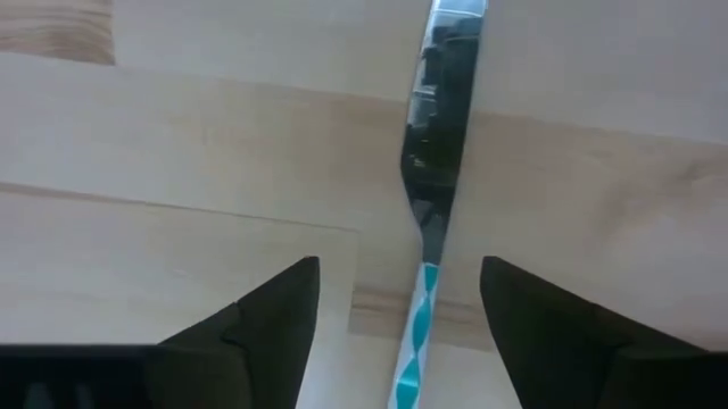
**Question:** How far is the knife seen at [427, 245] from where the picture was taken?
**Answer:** 12.6 cm

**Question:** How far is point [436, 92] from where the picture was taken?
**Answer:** 10.9 cm

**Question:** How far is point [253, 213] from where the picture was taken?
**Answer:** 12.6 cm

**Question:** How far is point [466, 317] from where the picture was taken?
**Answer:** 13.6 cm

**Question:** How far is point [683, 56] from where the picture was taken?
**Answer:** 10.2 cm

